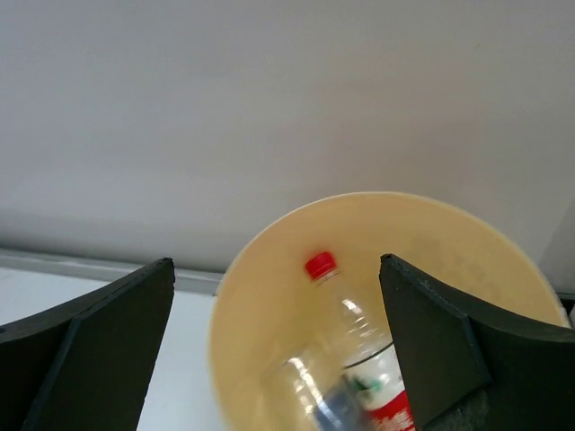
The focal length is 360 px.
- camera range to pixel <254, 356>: 310 mm
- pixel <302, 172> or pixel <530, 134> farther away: Pixel <302, 172>
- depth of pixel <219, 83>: 346 mm
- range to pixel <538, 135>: 309 mm
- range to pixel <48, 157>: 499 mm
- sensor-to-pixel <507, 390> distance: 63 mm
